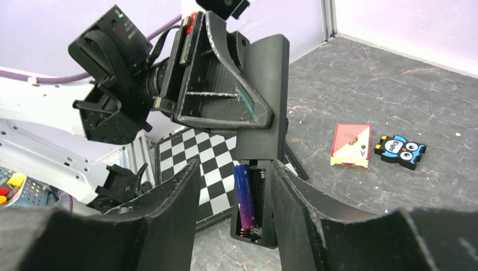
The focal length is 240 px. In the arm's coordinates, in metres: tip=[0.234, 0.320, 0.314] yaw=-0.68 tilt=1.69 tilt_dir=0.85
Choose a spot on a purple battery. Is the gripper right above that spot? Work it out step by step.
Purple battery: at (243, 197)
Where the gripper would land: (246, 185)
Gap right in the picture: about -0.004 m
Gap up in the picture: about -0.006 m
Picture right, in the arm's axes = (cos(yaw), sin(yaw)) = (cos(-0.68), sin(-0.68)) = (0.778, -0.629)
Picture up, in the arm's axes = (-sin(yaw), cos(yaw)) = (0.629, 0.778)
Move = gap right * picture right + gap up * picture up = -0.004 * (0.778, -0.629) + (-0.006) * (0.629, 0.778) = (-0.007, -0.002) m
Target = tip + move = (0.234, 0.320) + (-0.007, -0.002) = (0.227, 0.318) m
Distance to move = sqrt((-0.007)^2 + (-0.002)^2) = 0.007 m
Lined up (within 0.02 m)? 0.007 < 0.02, so yes
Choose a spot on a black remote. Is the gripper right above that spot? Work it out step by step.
Black remote: at (264, 84)
Where the gripper would land: (246, 185)
Gap right in the picture: about 0.026 m
Gap up in the picture: about 0.057 m
Picture right, in the arm's axes = (cos(yaw), sin(yaw)) = (cos(-0.68), sin(-0.68)) = (0.778, -0.629)
Picture up, in the arm's axes = (-sin(yaw), cos(yaw)) = (0.629, 0.778)
Move = gap right * picture right + gap up * picture up = 0.026 * (0.778, -0.629) + 0.057 * (0.629, 0.778) = (0.056, 0.028) m
Target = tip + move = (0.234, 0.320) + (0.056, 0.028) = (0.290, 0.348) m
Distance to move = sqrt(0.056^2 + 0.028^2) = 0.063 m
Lined up (within 0.02 m)? 0.063 >= 0.02, so no
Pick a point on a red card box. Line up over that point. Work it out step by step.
Red card box: at (350, 145)
Where the gripper would land: (246, 185)
Gap right in the picture: about 0.136 m
Gap up in the picture: about 0.228 m
Picture right, in the arm's axes = (cos(yaw), sin(yaw)) = (cos(-0.68), sin(-0.68)) = (0.778, -0.629)
Picture up, in the arm's axes = (-sin(yaw), cos(yaw)) = (0.629, 0.778)
Move = gap right * picture right + gap up * picture up = 0.136 * (0.778, -0.629) + 0.228 * (0.629, 0.778) = (0.249, 0.092) m
Target = tip + move = (0.234, 0.320) + (0.249, 0.092) = (0.483, 0.412) m
Distance to move = sqrt(0.249^2 + 0.092^2) = 0.265 m
Already lined up (within 0.02 m)? 0.265 >= 0.02, so no
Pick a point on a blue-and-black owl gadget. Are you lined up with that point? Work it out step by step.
Blue-and-black owl gadget: at (400, 151)
Where the gripper would land: (246, 185)
Gap right in the picture: about 0.207 m
Gap up in the picture: about 0.192 m
Picture right, in the arm's axes = (cos(yaw), sin(yaw)) = (cos(-0.68), sin(-0.68)) = (0.778, -0.629)
Picture up, in the arm's axes = (-sin(yaw), cos(yaw)) = (0.629, 0.778)
Move = gap right * picture right + gap up * picture up = 0.207 * (0.778, -0.629) + 0.192 * (0.629, 0.778) = (0.282, 0.019) m
Target = tip + move = (0.234, 0.320) + (0.282, 0.019) = (0.516, 0.339) m
Distance to move = sqrt(0.282^2 + 0.019^2) = 0.283 m
Lined up (within 0.02 m)? 0.283 >= 0.02, so no
